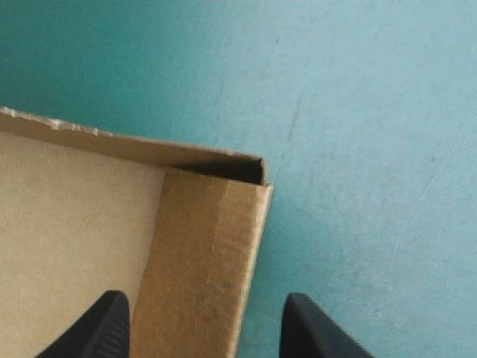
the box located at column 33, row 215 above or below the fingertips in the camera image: above
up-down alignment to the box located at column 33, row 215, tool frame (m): 0.04 down
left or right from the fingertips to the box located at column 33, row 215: left
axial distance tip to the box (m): 0.17
